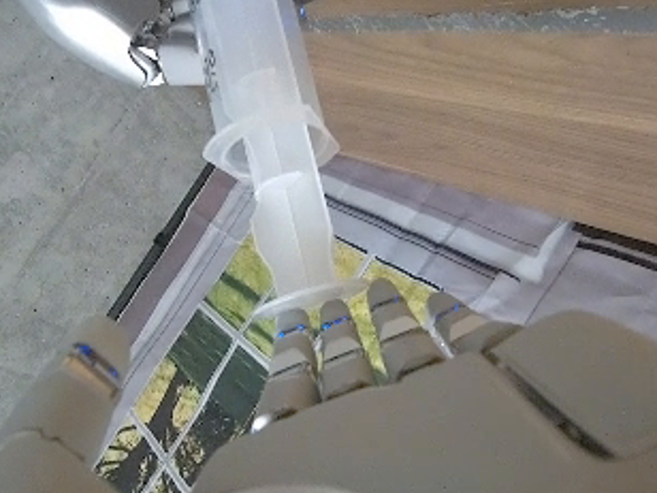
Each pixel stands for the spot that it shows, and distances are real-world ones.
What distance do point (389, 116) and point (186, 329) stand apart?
1.504 feet

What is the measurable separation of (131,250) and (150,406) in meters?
0.323

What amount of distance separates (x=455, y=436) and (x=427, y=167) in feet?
1.971

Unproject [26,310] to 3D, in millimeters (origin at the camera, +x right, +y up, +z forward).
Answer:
(-541, -107, 855)

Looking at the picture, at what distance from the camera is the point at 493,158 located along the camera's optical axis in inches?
20.78

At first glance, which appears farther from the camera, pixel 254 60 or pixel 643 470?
pixel 254 60

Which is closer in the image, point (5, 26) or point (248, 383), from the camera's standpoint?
point (248, 383)

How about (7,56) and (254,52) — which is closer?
(254,52)

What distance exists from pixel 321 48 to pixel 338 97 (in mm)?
83

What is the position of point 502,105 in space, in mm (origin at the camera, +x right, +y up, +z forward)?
(160, 118, 446)

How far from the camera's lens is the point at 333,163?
0.802 metres

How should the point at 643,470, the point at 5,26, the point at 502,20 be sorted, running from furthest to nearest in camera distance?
the point at 5,26 → the point at 502,20 → the point at 643,470

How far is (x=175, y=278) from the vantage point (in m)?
0.876

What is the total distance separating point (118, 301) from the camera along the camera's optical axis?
0.936 meters

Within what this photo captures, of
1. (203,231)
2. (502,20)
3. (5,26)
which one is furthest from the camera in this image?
(203,231)

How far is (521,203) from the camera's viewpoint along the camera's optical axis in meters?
0.572

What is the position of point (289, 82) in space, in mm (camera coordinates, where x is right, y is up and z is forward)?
(-16, 59, 194)

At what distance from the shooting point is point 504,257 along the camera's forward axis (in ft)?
1.838

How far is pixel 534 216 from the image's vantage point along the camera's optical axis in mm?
570

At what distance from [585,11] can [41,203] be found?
0.834 metres

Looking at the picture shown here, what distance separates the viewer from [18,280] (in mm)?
835

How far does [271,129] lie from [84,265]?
84.2cm

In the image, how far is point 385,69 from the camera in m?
0.510
